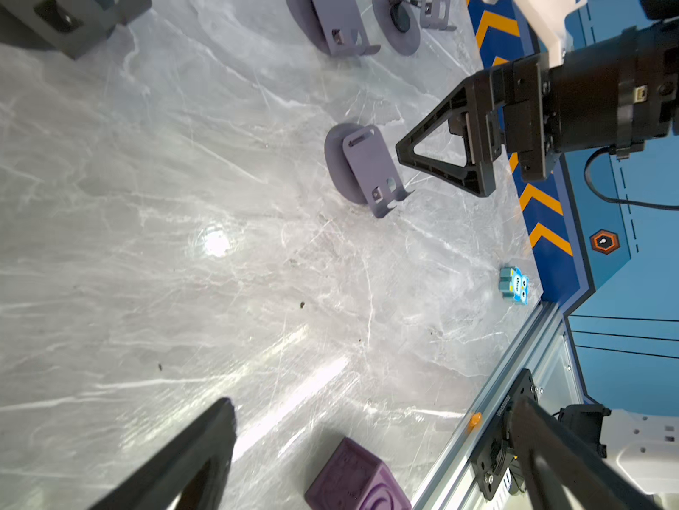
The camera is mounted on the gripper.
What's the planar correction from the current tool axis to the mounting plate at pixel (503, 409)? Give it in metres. Move the gripper 0.197 m right and 0.310 m down.
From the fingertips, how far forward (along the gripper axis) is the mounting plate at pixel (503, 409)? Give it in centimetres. 22.4 cm in the pointing direction.
